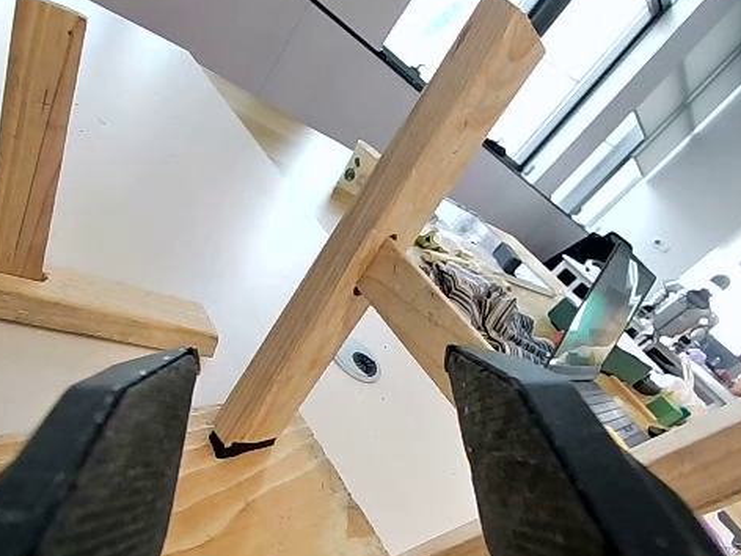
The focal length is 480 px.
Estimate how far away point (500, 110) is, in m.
0.200
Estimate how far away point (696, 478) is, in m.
0.125
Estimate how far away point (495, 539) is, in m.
0.082
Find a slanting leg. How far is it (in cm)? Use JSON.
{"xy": [495, 54], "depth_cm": 17.7}
